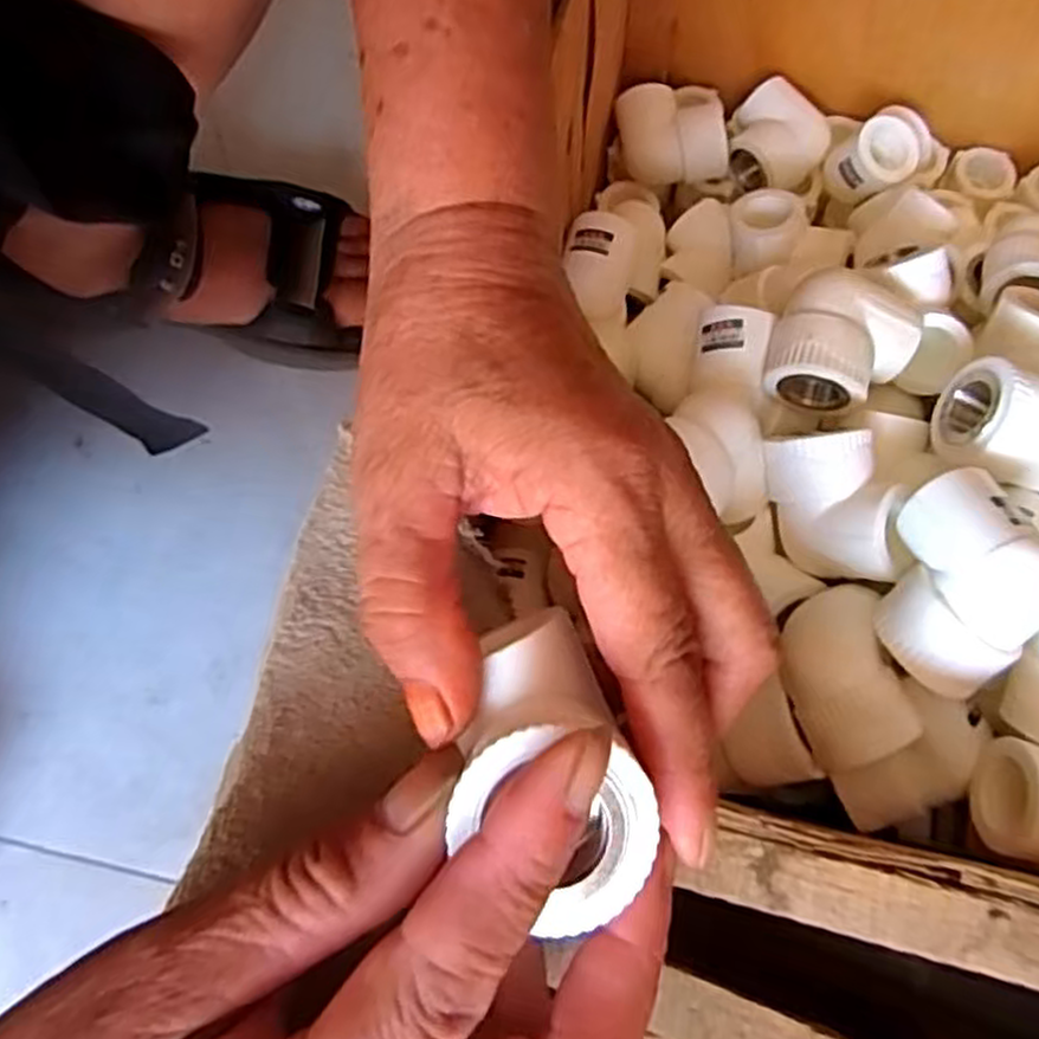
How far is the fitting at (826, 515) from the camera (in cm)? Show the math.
Endpoints: (835, 431), (835, 579)
Physical size ≈ 5.4 cm
Apparent size = 579 - 431 = 148 px
Focal length ≈ 890 px
Distance from the camera = focal length * physical size / apparent size = 890 * 5.4 / 148 = 32.5 cm
